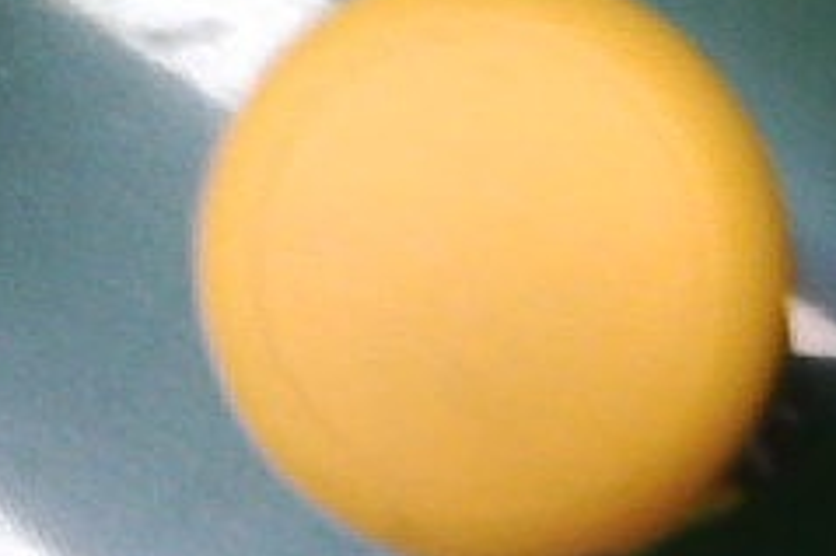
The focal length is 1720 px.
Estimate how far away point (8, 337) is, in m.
0.19
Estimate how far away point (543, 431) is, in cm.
8.6
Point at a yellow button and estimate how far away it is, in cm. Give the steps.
Pixel: (494, 274)
Opposite edges: (201, 265), (788, 265)
Size in the image = 788 - 201 = 587 px
Actual size: about 3.1 cm
Distance = focal length * actual size / size in the image = 1720 * 3.1 / 587 = 9.1 cm
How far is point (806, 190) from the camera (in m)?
0.18
